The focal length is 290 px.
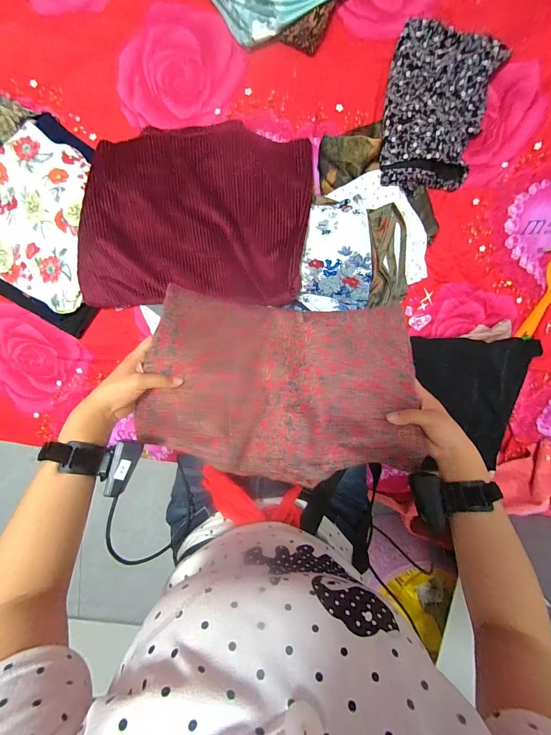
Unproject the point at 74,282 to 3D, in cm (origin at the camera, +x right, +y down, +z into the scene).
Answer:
(-38.6, -16.2, 55.1)

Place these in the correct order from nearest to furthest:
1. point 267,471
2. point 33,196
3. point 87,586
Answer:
point 267,471 → point 33,196 → point 87,586

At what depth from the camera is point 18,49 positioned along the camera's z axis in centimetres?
53.6

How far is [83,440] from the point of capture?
0.34m

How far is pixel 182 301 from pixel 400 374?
0.34 metres

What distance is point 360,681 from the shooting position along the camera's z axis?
19.6 centimetres

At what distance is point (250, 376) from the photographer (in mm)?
489

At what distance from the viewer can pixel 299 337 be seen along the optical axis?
1.762ft

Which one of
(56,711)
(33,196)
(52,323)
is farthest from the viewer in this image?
(52,323)

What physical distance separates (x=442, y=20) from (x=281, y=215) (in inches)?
18.36

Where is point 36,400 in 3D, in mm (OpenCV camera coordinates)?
(-538, 75, 646)

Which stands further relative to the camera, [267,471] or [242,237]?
[242,237]

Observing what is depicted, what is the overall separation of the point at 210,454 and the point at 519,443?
682 millimetres

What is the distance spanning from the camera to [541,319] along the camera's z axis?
61.0cm

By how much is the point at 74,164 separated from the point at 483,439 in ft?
3.33

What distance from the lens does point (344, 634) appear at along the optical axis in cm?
21.7

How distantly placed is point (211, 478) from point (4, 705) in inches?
11.09

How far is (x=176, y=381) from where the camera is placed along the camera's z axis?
396mm

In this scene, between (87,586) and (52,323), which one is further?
(87,586)

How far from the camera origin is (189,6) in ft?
1.73

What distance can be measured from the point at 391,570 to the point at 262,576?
0.96m

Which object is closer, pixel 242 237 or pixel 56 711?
pixel 56 711

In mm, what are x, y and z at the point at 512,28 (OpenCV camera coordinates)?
(427, -611, 516)
